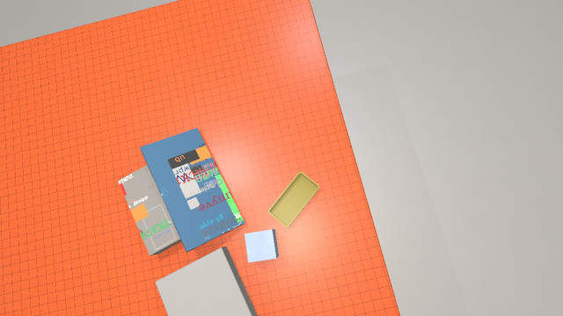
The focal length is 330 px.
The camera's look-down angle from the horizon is 77 degrees.
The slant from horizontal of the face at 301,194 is 0 degrees.
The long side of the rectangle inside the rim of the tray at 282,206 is 0.069 m.
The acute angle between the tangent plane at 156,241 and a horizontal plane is 0 degrees.
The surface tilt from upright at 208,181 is 67 degrees.
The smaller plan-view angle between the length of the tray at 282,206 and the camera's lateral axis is 51 degrees.
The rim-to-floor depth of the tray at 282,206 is 0.008 m.
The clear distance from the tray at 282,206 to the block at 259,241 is 0.012 m.
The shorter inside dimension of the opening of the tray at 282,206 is 0.032 m.
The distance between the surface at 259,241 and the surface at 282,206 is 0.064 m.
